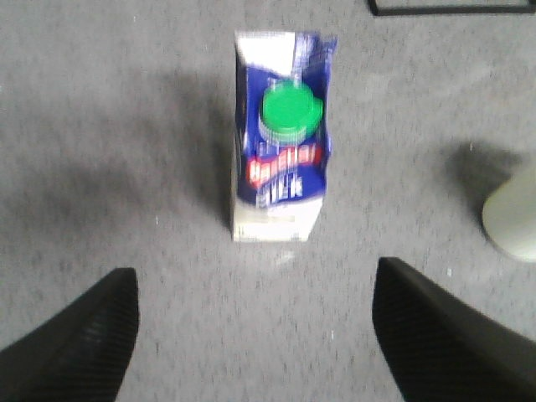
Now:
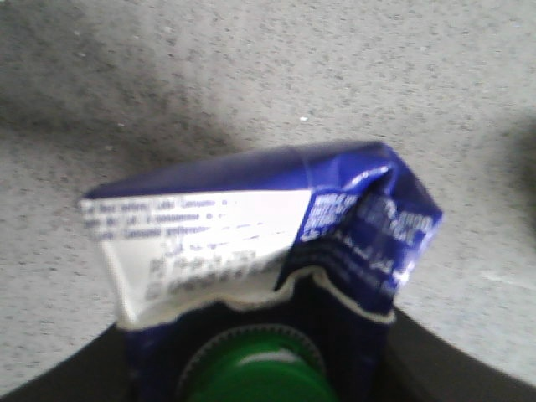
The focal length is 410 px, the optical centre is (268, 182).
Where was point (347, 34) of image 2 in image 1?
[340, 98]
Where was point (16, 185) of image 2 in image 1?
[143, 168]
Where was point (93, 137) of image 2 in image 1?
[189, 145]
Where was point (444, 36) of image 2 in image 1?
[401, 100]
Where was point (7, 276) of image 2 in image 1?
[130, 217]
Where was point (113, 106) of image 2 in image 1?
[201, 130]
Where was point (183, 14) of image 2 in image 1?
hidden
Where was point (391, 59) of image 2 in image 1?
[368, 111]
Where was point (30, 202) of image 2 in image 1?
[150, 177]
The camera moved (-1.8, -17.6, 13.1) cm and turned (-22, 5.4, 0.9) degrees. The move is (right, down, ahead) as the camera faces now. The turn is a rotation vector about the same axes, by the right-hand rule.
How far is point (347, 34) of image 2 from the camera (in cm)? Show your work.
Match in image 1: (340, 98)
Lens distortion: small
Corrected for the turn = (340, 98) rotated by (22, -5.4, -0.9) degrees = (306, -89)
Shift in y = -89 - 34 = -123 px
Pixels from centre = -89 - 182 = -271 px
Depth = (focal length * move down - pixels from centre * move ahead) / shift = (410 * (-17.6) - (-271) * 13.1) / (-123) = (-7216 - (-3550.1)) / (-123) = -3665.9 / (-123) = 29.8 cm
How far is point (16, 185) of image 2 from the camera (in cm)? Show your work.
Match in image 1: (143, 168)
Lens distortion: small
Corrected for the turn = (143, 168) rotated by (22, -5.4, -0.9) degrees = (83, -1)
Shift in y = -1 - 185 = -186 px
Pixels from centre = -1 - 182 = -183 px
Depth = (focal length * move down - pixels from centre * move ahead) / shift = (410 * (-17.6) - (-183) * 13.1) / (-186) = (-7216 - (-2397.3)) / (-186) = -4818.7 / (-186) = 25.9 cm
